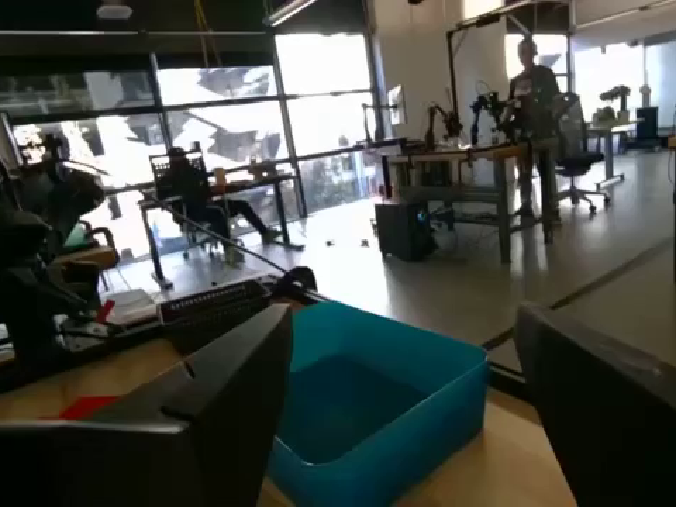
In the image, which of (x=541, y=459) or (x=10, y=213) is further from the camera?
(x=10, y=213)

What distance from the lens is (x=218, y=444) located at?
0.068 m

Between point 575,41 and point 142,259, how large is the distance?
200.56 inches

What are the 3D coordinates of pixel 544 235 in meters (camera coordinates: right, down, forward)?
(1.794, -0.154, 3.860)

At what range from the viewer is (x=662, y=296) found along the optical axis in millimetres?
2418

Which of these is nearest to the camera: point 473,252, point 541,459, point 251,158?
point 541,459

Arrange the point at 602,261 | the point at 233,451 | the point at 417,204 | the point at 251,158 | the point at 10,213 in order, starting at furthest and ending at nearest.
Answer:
the point at 251,158 → the point at 417,204 → the point at 602,261 → the point at 10,213 → the point at 233,451

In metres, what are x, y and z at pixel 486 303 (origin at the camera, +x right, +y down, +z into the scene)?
(0.904, 0.303, 2.731)

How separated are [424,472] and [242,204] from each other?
4862mm

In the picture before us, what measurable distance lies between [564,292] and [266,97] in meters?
3.799

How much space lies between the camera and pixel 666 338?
200.9 centimetres

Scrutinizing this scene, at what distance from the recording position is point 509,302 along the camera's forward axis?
2.681 metres

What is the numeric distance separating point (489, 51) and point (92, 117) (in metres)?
4.001

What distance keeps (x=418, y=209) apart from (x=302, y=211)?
1.641m

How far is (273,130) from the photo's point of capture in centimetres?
519.3

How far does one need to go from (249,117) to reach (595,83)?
377.5 cm

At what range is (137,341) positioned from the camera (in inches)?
28.72

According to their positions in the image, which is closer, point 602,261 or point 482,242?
point 602,261

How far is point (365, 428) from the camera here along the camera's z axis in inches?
16.44

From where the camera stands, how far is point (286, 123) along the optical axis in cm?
519.6

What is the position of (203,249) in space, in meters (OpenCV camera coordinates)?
(-1.415, -0.039, 4.992)

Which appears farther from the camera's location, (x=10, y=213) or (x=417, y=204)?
(x=417, y=204)

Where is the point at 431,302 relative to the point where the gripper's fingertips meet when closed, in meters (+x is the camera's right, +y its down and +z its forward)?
(0.581, 0.290, 2.786)

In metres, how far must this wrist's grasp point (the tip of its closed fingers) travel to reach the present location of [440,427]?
0.266

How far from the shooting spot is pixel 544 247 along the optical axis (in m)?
3.573

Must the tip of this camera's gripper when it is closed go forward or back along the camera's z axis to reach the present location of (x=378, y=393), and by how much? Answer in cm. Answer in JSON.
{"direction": "forward", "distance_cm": 36.0}

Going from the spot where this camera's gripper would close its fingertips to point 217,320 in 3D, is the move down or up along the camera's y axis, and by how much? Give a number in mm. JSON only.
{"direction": "down", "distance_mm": 77}
